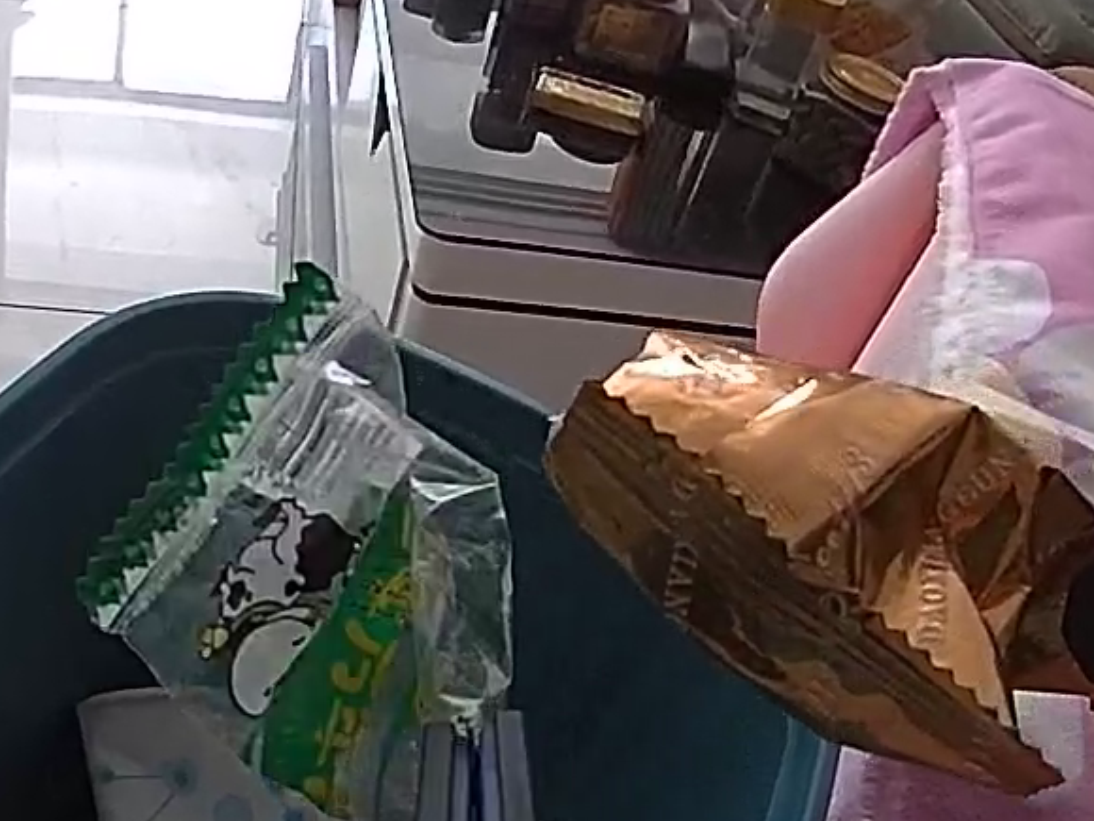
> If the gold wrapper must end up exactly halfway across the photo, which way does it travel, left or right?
left
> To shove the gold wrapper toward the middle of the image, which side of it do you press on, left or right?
right
